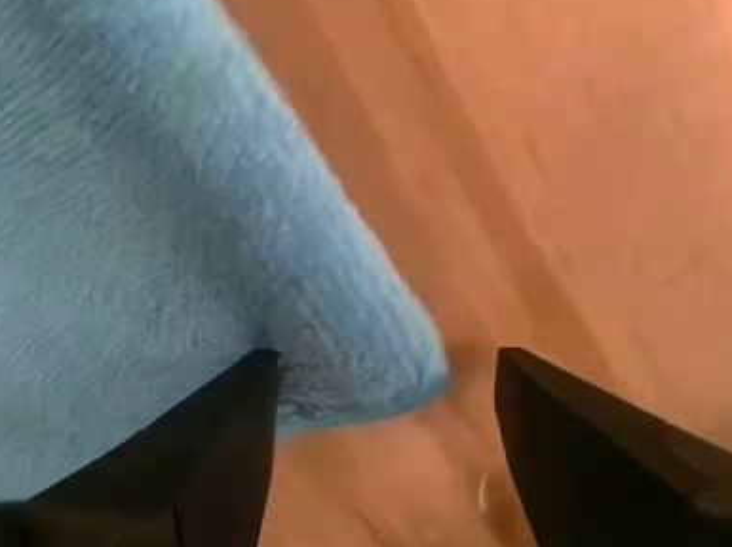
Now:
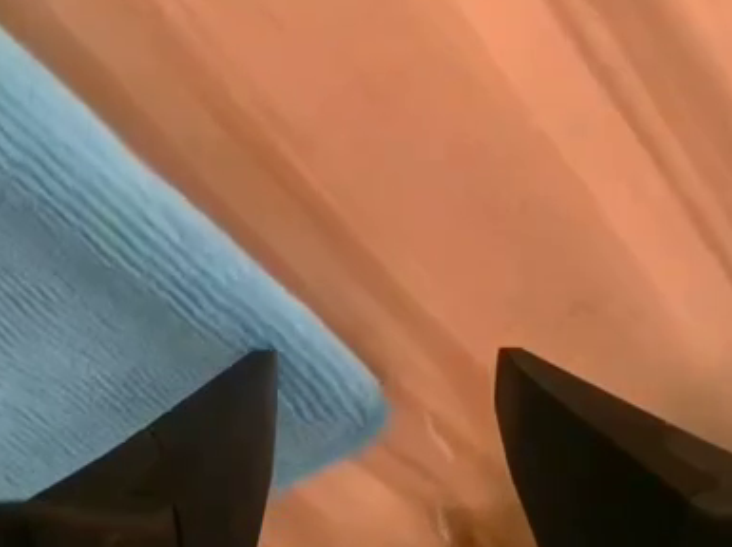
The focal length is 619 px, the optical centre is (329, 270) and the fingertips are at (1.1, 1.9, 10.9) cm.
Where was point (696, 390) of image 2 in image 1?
out of view
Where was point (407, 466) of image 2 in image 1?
[466, 425]
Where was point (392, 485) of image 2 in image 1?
[444, 444]
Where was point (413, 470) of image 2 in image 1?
[471, 430]
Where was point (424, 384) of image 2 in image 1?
[512, 329]
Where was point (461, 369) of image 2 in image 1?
[556, 318]
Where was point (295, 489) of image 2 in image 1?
[338, 437]
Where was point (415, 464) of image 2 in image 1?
[474, 425]
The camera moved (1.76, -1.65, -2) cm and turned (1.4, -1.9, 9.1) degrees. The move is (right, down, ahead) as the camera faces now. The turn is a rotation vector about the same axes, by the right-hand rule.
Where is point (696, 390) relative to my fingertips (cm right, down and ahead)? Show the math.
In image 1: out of view, so can't triangulate
Depth: about 13.3 cm
Right of the camera = (x - centre x) * depth / focal length = (696 - 329) * 13.3 / 619 = 7.9 cm
Down from the camera = (y - centre y) * depth / focal length = (390 - 270) * 13.3 / 619 = 2.6 cm
Offset = (right, down, depth) - fingertips = (7.9, 2.6, 13.3) - (1.1, 1.9, 10.9) = (6.8, 0.7, 2.4) cm
Between the fingers? no
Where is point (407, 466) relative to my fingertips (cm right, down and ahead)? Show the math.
In image 1: (466, 425)
Lens distortion: small
Without the rotation = (466, 425) rotated by (-1.4, 1.9, -9.1) degrees = (513, 417)
Shift in x = 513 - 407 = 106 px
Pixels from centre = 513 - 329 = 184 px
Depth = (focal length * move right - pixels from centre * move ahead) / shift = (619 * 1.76 - 184 * (-2)) / 106 = (1089.44 - (-368)) / 106 = 1457.44 / 106 = 13.7 cm
Right of the camera = (x - centre x) * depth / focal length = (407 - 329) * 13.7 / 619 = 1.7 cm
Down from the camera = (y - centre y) * depth / focal length = (466 - 270) * 13.7 / 619 = 4.3 cm
Offset = (right, down, depth) - fingertips = (1.7, 4.3, 13.7) - (1.1, 1.9, 10.9) = (0.6, 2.4, 2.8) cm
Between the fingers? no
